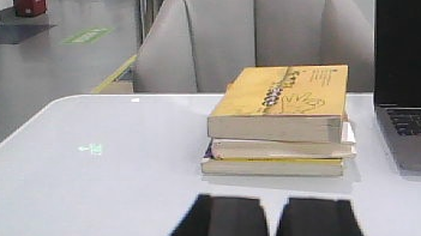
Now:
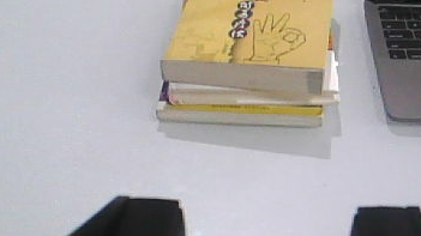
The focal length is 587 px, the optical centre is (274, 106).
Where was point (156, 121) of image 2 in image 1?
[200, 174]
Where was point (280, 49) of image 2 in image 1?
[304, 108]
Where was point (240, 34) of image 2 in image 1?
[271, 103]
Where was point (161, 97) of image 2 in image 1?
[205, 155]
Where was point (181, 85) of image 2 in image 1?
[223, 140]
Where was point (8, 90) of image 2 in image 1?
[76, 160]
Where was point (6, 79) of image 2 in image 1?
[74, 154]
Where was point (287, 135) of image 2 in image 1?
[313, 181]
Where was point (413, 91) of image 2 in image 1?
out of view
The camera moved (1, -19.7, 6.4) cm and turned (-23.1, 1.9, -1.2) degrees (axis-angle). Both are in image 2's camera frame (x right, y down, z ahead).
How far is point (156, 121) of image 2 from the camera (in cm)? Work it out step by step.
Match in image 1: (200, 174)
Lens distortion: small
Corrected for the turn = (200, 174) rotated by (23.1, -1.9, 1.2) degrees = (178, -70)
Disparity in y = -70 - 121 = -191 px
Pixels from centre = -70 - 106 = -176 px
Depth = (focal length × move down - pixels from centre × move ahead) / disparity = (587 × (-19.7) - (-176) × 6.4) / (-191) = (-11563.9 - (-1126.4)) / (-191) = -10437.5 / (-191) = 54.6 cm
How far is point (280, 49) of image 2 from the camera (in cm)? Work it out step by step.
Match in image 1: (304, 108)
Lens distortion: small
Corrected for the turn = (304, 108) rotated by (23.1, -1.9, 1.2) degrees = (289, -141)
Disparity in y = -141 - 49 = -190 px
Pixels from centre = -141 - 106 = -247 px
Depth = (focal length × move down - pixels from centre × move ahead) / disparity = (587 × (-19.7) - (-247) × 6.4) / (-190) = (-11563.9 - (-1580.8)) / (-190) = -9983.1 / (-190) = 52.5 cm
